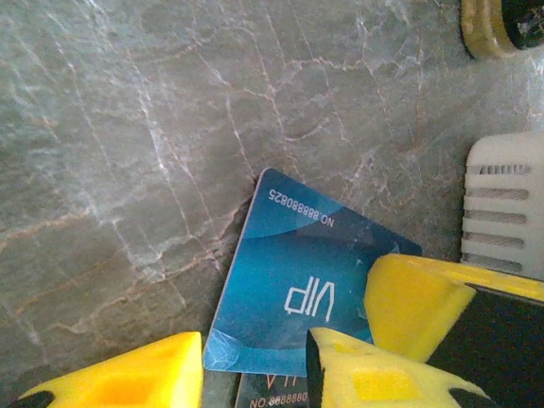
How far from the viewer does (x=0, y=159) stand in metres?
0.07

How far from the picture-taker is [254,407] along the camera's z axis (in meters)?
0.11

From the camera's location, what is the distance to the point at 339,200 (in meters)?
0.12

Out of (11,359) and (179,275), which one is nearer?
(11,359)

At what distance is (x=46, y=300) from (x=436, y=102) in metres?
0.15

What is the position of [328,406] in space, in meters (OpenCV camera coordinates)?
(0.010, 0.036, 0.065)

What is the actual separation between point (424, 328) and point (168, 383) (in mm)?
65

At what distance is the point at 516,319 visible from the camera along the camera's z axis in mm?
84

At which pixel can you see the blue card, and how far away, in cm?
[289,286], 10.8 cm

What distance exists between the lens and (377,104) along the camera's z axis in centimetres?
12.9

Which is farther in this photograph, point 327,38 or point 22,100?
point 327,38

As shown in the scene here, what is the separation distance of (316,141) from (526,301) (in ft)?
0.21

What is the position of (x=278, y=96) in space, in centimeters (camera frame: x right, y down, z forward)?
(0.2, -2.9, 10.2)

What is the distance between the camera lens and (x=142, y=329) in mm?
84

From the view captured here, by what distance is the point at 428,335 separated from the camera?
95 millimetres

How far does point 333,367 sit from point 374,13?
110 mm

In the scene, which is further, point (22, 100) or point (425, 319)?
point (425, 319)

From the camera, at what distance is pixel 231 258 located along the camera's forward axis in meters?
0.10
